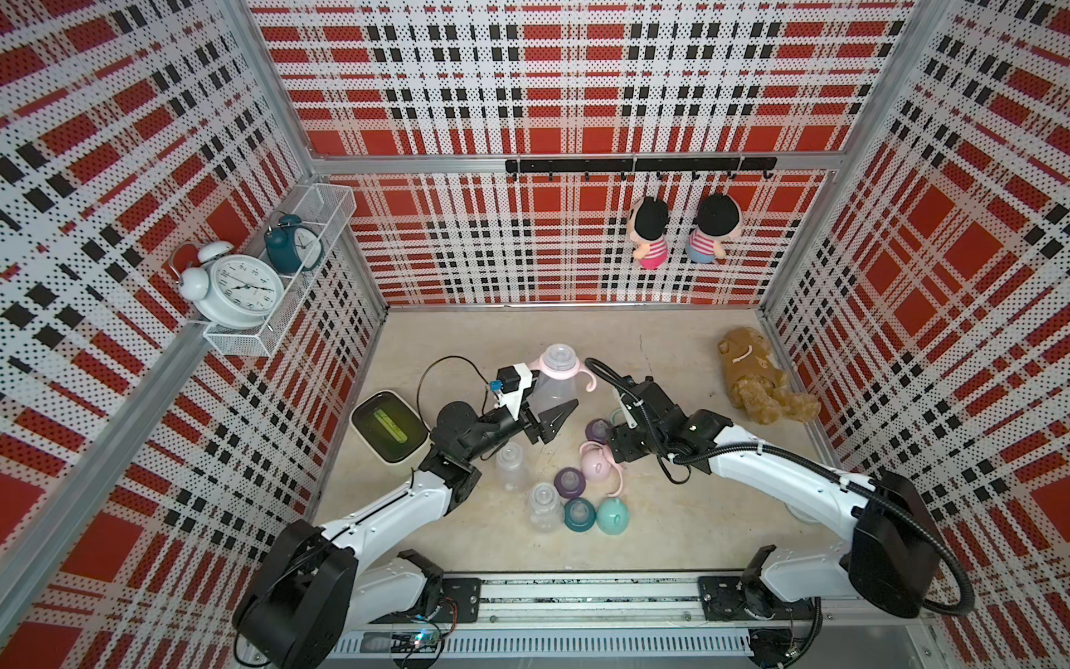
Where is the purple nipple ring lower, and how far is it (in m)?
(570, 481), 0.875 m
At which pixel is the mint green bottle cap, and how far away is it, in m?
(613, 516), 0.807 m
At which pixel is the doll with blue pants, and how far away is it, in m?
(719, 216), 0.937 m
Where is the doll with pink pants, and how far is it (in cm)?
(647, 224), 96.5 cm
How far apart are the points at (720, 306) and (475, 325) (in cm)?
75.8
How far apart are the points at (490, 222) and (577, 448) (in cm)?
61.4
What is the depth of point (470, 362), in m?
0.605
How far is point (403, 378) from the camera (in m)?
1.077
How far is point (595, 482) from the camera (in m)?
0.886
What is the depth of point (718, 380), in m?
1.088
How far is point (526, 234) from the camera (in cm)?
110.0
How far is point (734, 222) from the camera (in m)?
0.929
